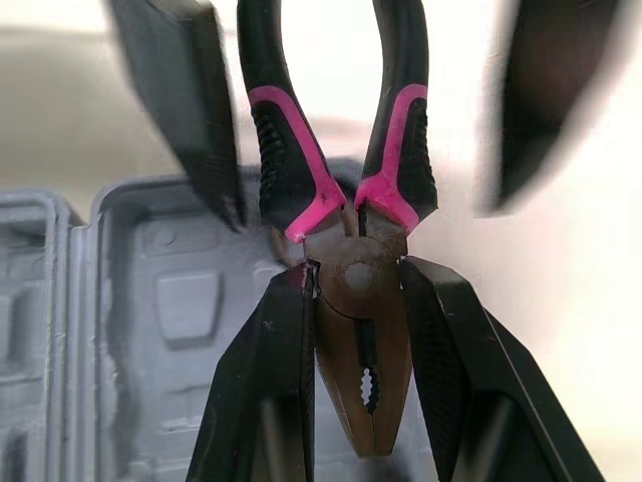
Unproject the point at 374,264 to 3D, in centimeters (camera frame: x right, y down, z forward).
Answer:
(1.2, 0.6, 9.3)

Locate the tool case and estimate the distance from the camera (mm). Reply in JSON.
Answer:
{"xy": [151, 302], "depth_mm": 162}

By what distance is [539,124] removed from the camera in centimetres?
7.6

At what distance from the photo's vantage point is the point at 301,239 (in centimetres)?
9.5

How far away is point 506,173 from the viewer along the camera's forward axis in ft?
0.291

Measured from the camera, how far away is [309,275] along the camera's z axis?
3.46 inches

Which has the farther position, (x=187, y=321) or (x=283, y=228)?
(x=187, y=321)

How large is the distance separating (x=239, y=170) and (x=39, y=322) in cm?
13.0

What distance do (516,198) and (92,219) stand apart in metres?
0.157

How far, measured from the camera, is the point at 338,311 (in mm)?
89

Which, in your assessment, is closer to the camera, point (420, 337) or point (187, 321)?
point (420, 337)

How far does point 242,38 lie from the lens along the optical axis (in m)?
0.104

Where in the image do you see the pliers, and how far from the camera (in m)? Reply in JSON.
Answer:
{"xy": [356, 302], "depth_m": 0.090}

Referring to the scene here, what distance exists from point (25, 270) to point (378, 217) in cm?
15.5

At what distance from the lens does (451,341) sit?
0.063 metres

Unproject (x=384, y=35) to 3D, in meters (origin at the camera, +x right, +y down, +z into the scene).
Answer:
(0.017, -0.056, 0.107)

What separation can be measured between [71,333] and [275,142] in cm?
11.6

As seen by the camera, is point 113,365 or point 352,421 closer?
point 352,421

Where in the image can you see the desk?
(582, 302)

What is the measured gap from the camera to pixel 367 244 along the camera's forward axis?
0.094 m
